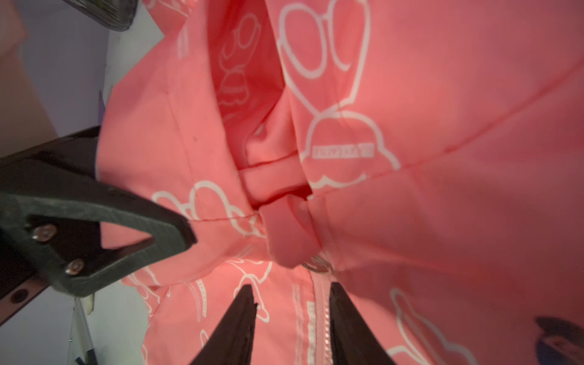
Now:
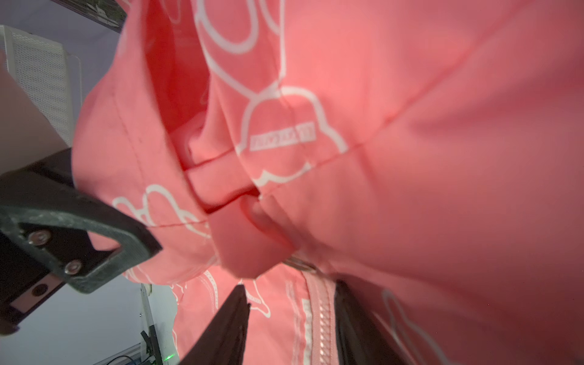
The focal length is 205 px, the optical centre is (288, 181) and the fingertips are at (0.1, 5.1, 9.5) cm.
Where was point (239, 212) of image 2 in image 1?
[287, 208]
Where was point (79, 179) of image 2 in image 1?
[104, 171]
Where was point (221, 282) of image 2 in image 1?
[212, 289]
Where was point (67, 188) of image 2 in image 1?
[91, 180]
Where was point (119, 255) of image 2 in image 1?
[144, 249]
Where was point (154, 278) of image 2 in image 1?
[161, 278]
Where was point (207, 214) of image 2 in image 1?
[254, 210]
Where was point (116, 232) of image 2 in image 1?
[156, 224]
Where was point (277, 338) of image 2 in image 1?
[278, 340]
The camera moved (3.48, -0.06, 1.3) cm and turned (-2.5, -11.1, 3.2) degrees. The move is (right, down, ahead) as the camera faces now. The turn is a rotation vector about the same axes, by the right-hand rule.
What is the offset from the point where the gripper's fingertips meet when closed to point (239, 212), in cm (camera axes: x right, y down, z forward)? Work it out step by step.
Match in image 1: (287, 208)
Lens distortion: small
Without the rotation = (287, 208) rotated by (2.5, 11.1, -3.2) degrees = (328, 198)
Disparity in x = 328 − 239 = 89 px
Pixels from centre = 328 − 288 = 40 px
Depth = (focal length × move right − pixels from centre × move ahead) / disparity = (205 × 3.48 − 40 × 1.3) / 89 = (713.4 − 52) / 89 = 661.4 / 89 = 7.4 cm
Right of the camera = (x − centre x) × depth / focal length = (239 − 288) × 7.4 / 205 = -1.8 cm
Down from the camera = (y − centre y) × depth / focal length = (212 − 181) × 7.4 / 205 = 1.1 cm
Offset = (right, down, depth) − fingertips = (-1.8, 1.1, 7.4) − (0.1, 5.1, 9.5) = (-1.9, -4.0, -2.1) cm
Between the fingers? no
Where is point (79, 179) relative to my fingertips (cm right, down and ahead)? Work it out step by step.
Match in image 1: (104, 171)
Lens distortion: small
Without the rotation = (104, 171) rotated by (2.5, 11.1, -3.2) degrees = (165, 172)
Disparity in x = 165 − 79 = 86 px
Pixels from centre = 165 − 288 = -123 px
Depth = (focal length × move right − pixels from centre × move ahead) / disparity = (205 × 3.48 − (-123) × 1.3) / 86 = (713.4 − (-159.9)) / 86 = 873.3 / 86 = 10.2 cm
Right of the camera = (x − centre x) × depth / focal length = (79 − 288) × 10.2 / 205 = -10.4 cm
Down from the camera = (y − centre y) × depth / focal length = (179 − 181) × 10.2 / 205 = -0.1 cm
Offset = (right, down, depth) − fingertips = (-10.4, -0.1, 10.2) − (0.1, 5.1, 9.5) = (-10.5, -5.2, 0.7) cm
Between the fingers? no
